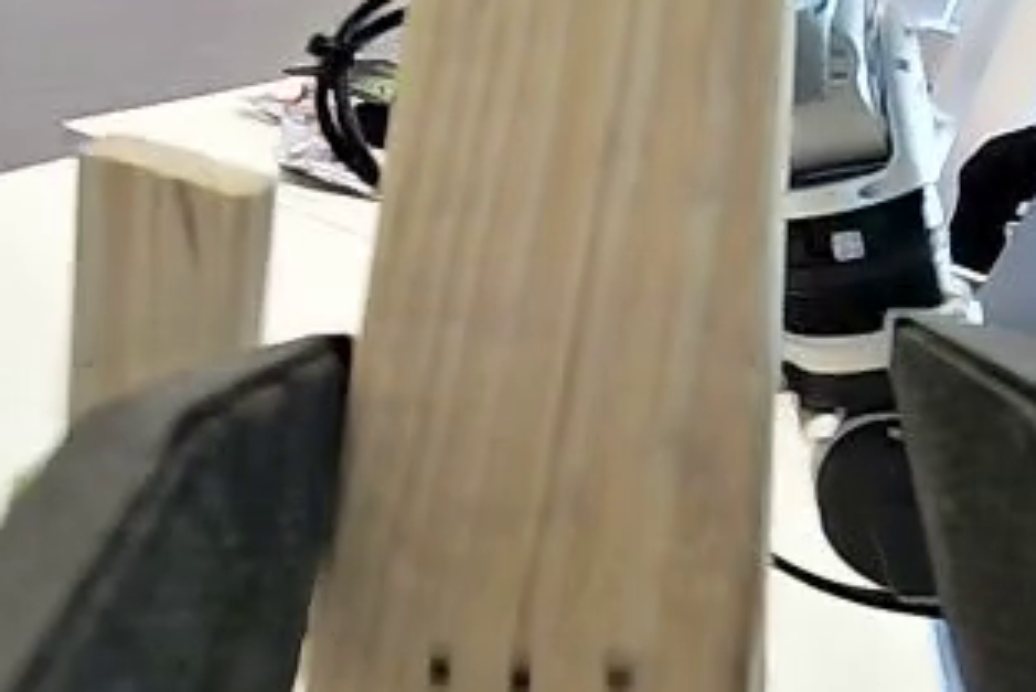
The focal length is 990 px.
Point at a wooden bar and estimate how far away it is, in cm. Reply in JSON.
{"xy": [534, 627], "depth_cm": 9.0}
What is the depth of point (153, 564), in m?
0.062
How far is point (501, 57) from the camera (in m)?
0.095
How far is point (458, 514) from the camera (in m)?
0.091
